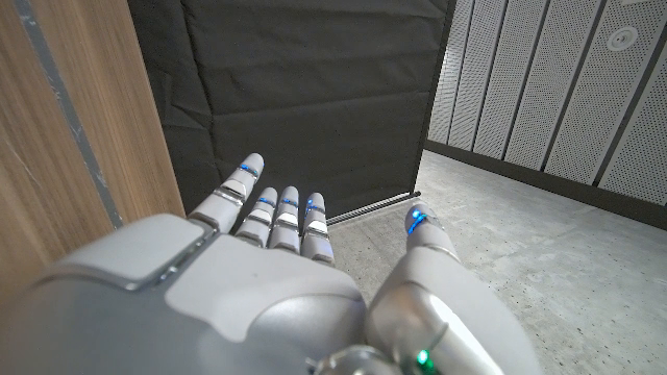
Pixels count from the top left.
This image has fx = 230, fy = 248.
Query: Compute the norm of the vector from the perforated grey wall located at [564, 94] to the point at [123, 88]. Round it.
Result: 1.57 m
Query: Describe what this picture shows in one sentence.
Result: A silver-grey robot hand with small blue and green lights reaches out in front of a black fabric panel, with a wood-look surface on the left and a concrete-like floor and perforated grey wall on the right.
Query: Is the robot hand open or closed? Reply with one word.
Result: Open
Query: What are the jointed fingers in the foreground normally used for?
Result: Gripping and holding objects
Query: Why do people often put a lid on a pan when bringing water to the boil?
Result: The lid keeps heat in, so the water boils sooner.
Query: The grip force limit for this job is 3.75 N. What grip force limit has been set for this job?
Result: 3.75 N
Query: Let me check the distance from the point at [279, 139] to the point at [144, 24]. Round it.
Result: 0.33 m
